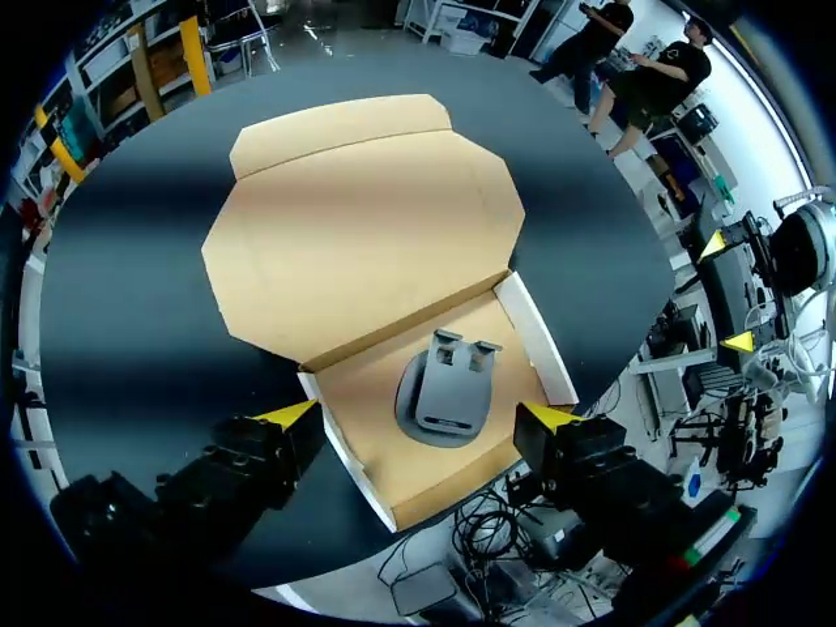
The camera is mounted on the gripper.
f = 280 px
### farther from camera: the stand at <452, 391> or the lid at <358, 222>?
stand

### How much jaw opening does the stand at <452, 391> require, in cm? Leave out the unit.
7.6

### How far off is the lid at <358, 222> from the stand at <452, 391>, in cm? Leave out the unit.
14.5

